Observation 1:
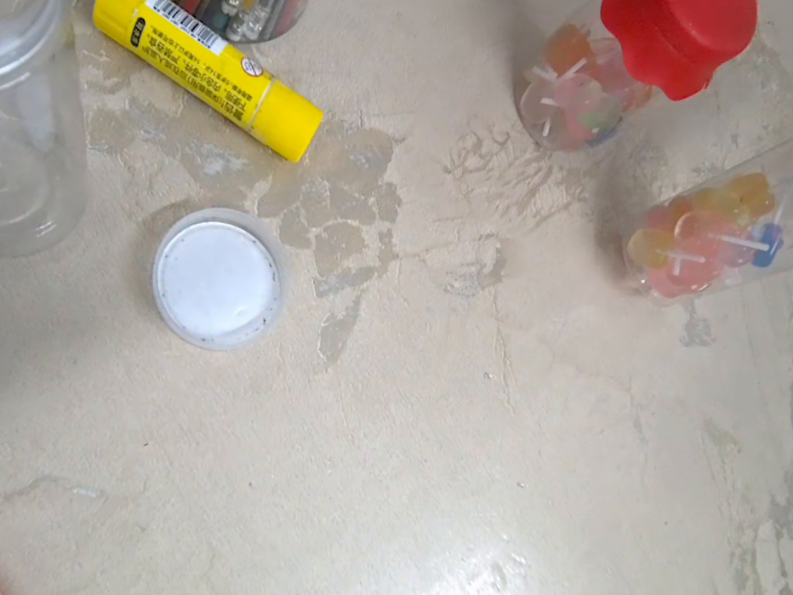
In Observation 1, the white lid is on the left.
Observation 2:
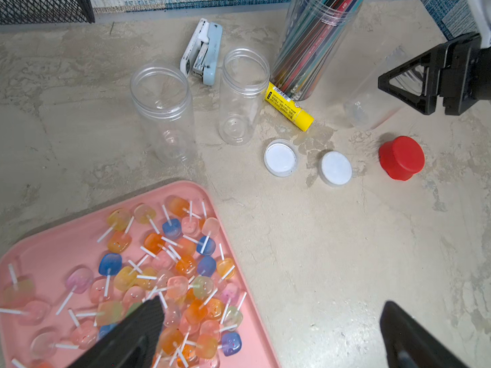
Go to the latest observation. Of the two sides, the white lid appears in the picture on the right.
